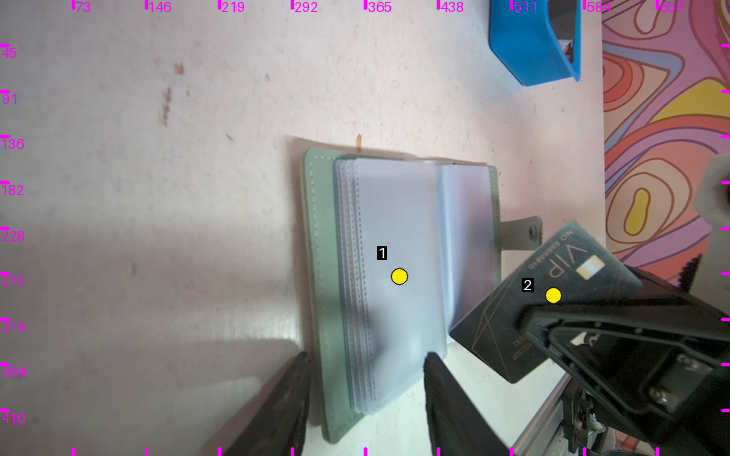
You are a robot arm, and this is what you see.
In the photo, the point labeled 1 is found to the right of the gripper.
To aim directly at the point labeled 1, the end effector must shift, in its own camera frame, up.
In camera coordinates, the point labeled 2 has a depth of fourteen centimetres.
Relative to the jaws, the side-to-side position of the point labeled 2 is ten centimetres to the right.
